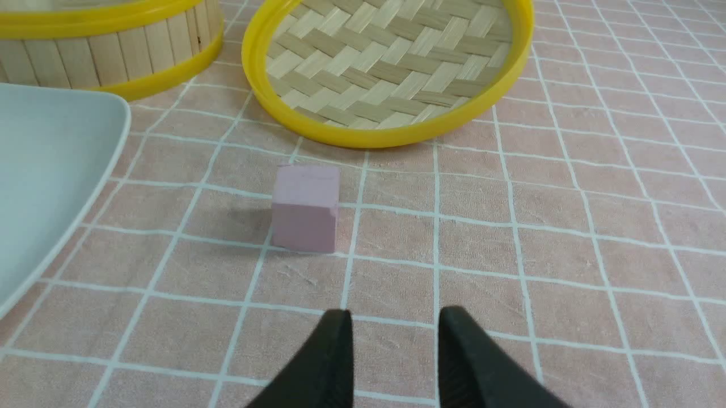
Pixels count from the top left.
The cube at <305, 207> — how wide is it in reality? Tell me briefly.
Best guess: 1.3 in.

The cube at <305, 207> and the lid at <385, 68>: which one is nearer to the camera? Tell me briefly.
Should be the cube.

Whats the length of the cube at <305, 207>
Tell me briefly.
close to 1.9 in

I'd like to know the distance between the cube at <305, 207> and the lid at <385, 68>. Tell me briefly.
roughly 7.6 in

